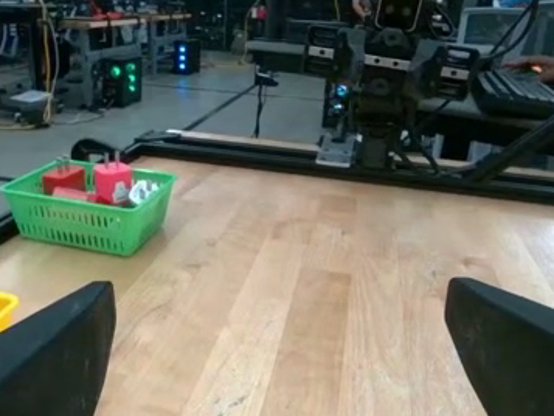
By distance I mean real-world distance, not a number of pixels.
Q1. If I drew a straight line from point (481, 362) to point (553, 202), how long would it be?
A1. 70.8 cm

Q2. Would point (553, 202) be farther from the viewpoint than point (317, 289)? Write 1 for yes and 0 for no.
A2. 1

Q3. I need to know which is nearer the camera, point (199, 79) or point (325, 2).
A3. Point (325, 2)

